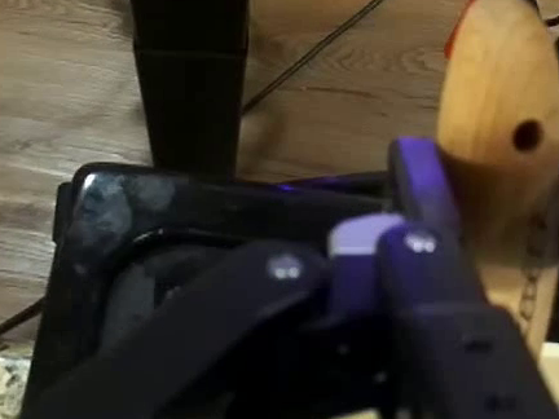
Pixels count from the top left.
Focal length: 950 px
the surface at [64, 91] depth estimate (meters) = 1.34
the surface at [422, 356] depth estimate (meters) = 0.10
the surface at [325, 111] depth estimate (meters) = 1.37
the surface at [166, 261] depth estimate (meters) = 0.36
